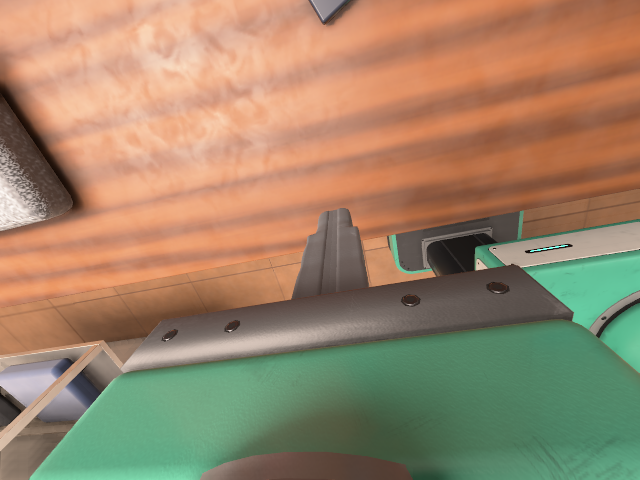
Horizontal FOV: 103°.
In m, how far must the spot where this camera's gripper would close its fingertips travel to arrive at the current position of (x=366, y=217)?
0.154

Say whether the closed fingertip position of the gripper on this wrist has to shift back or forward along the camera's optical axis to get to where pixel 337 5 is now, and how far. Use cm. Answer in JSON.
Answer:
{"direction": "forward", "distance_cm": 4.6}

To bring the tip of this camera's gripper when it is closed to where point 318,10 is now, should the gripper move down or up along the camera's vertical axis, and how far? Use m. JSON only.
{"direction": "up", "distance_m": 0.199}

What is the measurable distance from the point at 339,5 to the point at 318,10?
0.019m

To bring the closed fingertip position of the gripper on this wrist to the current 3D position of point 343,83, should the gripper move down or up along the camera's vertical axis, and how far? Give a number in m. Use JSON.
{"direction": "up", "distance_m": 0.152}

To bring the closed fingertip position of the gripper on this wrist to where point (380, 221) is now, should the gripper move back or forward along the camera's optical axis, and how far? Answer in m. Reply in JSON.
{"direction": "forward", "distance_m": 0.146}

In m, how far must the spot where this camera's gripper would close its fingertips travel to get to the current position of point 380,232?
0.167

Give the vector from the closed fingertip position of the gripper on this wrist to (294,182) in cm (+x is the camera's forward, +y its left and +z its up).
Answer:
(13.1, 4.4, 6.0)

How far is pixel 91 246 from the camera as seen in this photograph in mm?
380

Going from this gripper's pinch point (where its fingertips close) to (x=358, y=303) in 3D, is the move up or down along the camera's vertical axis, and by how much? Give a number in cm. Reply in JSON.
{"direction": "down", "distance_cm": 2.8}

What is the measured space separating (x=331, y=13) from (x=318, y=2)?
14 mm

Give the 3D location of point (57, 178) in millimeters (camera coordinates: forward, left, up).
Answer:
(326, 334, 78)

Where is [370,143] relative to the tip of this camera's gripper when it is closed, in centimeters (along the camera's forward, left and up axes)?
(10.6, -4.5, 9.9)

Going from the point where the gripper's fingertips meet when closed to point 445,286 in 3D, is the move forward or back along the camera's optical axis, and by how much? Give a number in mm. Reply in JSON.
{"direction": "back", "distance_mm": 118}

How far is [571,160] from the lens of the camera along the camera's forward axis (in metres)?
0.284

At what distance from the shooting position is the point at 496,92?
0.856 ft

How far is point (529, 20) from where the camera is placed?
0.235 m

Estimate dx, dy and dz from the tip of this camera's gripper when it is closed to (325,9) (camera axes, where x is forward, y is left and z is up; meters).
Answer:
(0.048, 0.007, 0.199)

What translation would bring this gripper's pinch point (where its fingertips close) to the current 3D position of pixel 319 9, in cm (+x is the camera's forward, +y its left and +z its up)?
(4.9, 1.3, 20.0)
